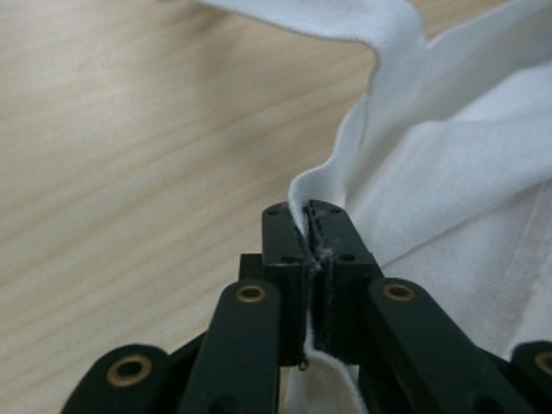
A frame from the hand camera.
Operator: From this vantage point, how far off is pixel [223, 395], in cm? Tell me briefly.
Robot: The camera is separated from pixel [223, 395] by 4.9 centimetres.
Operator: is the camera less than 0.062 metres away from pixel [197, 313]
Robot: No.
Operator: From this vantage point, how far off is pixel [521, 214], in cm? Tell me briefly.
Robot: Pixel [521, 214] appears at a camera distance of 13.2 centimetres.
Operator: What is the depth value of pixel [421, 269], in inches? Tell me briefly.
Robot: Looking through the camera, pixel [421, 269] is about 4.8 inches away.
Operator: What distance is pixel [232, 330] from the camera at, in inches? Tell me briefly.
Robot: Looking through the camera, pixel [232, 330] is about 2.4 inches away.
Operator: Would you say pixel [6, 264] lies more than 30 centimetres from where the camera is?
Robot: No.
